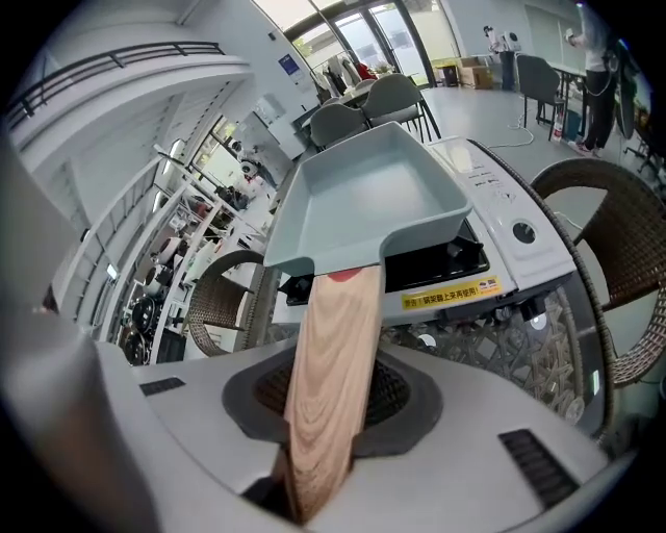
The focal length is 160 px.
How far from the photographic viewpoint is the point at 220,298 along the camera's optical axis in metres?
0.748

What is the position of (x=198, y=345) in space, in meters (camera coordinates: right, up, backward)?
(-0.617, -0.375, -0.534)

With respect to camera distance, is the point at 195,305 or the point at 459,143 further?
the point at 195,305

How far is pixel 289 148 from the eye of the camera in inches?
134.82

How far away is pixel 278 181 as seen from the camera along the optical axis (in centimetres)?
363.3

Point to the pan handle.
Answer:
[327, 385]

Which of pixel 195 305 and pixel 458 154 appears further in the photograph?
pixel 195 305

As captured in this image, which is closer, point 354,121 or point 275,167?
point 354,121

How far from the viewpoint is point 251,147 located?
3.115 m

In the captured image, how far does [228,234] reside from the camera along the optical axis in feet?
6.125

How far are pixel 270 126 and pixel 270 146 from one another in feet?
1.622

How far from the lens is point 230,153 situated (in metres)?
3.823

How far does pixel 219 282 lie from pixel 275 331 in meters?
0.680

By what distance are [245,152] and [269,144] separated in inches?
25.77

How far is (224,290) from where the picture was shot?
2.536 feet

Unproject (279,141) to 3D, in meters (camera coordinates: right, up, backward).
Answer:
(-1.378, 3.040, -3.267)

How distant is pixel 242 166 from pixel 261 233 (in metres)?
2.421

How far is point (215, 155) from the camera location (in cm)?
379.9
